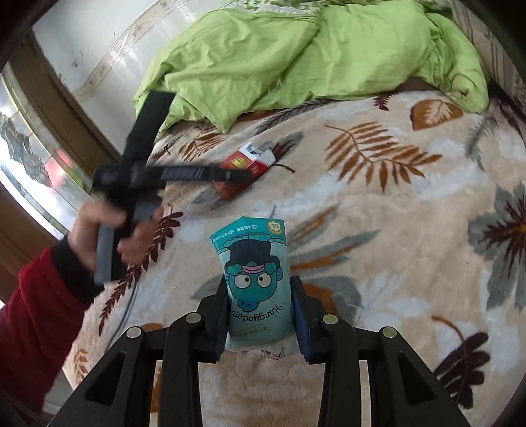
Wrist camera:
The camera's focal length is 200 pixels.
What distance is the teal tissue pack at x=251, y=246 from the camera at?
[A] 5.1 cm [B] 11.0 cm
B
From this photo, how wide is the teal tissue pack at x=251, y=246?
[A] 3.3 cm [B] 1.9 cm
A
